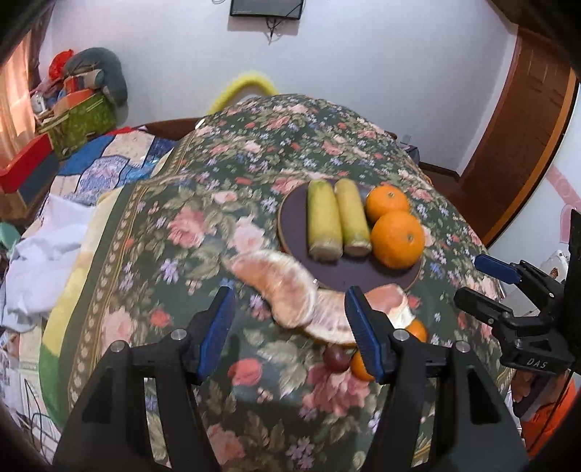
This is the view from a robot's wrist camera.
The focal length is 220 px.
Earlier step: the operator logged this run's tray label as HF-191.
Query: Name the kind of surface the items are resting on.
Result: a dark floral-patterned cloth
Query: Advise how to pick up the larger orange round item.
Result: grip gently around its sides
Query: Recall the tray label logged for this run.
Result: HF-191
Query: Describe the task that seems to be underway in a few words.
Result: sorting toy food onto a plate
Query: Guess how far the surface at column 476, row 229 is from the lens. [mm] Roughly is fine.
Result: 1453
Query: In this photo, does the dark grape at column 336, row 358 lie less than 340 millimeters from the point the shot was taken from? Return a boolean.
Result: True
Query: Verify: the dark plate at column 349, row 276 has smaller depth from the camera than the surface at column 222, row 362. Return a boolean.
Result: False
